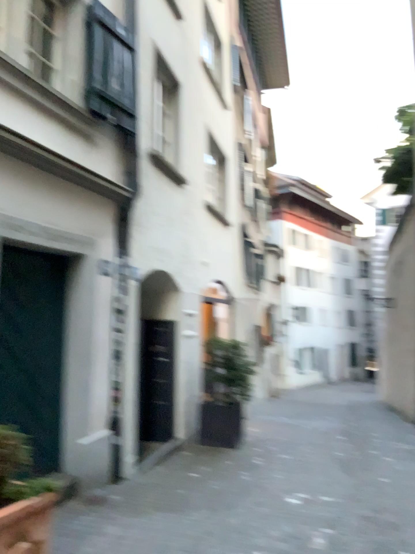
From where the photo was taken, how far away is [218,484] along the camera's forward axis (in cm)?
451

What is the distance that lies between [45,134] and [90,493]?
314 centimetres

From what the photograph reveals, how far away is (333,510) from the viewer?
3953 millimetres

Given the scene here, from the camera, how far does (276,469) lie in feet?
16.2

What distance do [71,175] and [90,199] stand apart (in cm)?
42

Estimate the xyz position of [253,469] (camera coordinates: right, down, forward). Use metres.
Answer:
(0.49, 2.11, 4.94)

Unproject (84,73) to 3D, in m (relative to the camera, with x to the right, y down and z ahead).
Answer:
(-1.15, -1.86, 4.37)

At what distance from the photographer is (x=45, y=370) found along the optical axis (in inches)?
157

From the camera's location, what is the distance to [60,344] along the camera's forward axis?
167 inches

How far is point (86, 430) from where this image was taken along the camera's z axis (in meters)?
4.35

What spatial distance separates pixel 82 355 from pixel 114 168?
1.85m

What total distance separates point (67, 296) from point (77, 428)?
4.00 feet

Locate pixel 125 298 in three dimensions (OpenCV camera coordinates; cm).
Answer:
(-84, 28, 479)

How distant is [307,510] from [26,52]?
446cm

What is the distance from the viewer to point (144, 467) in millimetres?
4910

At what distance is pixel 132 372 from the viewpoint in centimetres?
482

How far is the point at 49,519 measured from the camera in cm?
263

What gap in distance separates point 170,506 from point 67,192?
284 cm
